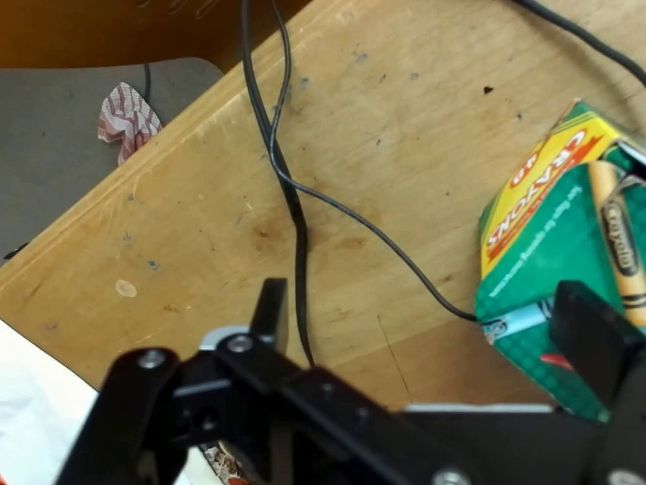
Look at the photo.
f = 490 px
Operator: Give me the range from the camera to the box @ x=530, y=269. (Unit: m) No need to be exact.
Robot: Approximately 0.18m.
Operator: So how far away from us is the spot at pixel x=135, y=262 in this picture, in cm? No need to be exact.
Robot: Approximately 35cm.
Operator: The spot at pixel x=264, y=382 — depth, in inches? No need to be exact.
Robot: Approximately 4in.
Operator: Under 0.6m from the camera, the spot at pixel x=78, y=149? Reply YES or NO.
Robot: NO.
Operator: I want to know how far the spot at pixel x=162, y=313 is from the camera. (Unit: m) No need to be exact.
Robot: Approximately 0.36m.
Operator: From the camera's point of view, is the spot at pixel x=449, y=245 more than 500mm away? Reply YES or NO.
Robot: NO.
